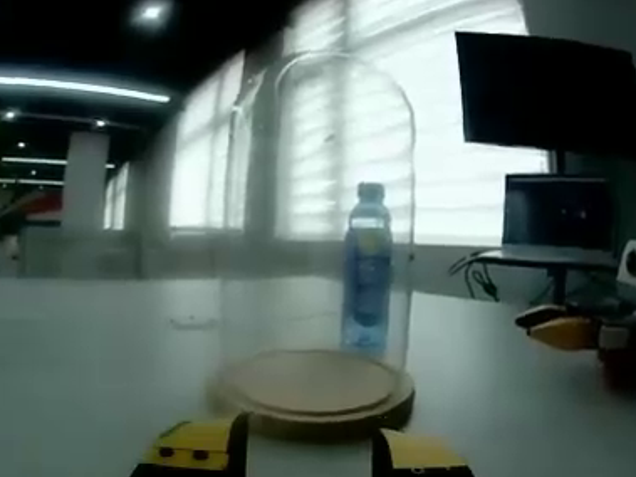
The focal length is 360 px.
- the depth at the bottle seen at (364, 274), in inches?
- It's roughly 10.0 inches from the lens.
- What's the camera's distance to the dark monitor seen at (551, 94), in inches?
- 32.7 inches or so.
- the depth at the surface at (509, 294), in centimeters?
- Approximately 106.5 centimeters.
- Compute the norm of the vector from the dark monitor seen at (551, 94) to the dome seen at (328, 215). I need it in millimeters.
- Just about 989 millimeters.
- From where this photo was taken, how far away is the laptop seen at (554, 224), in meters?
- Estimated at 0.916 meters.
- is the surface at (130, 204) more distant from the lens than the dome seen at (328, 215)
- yes
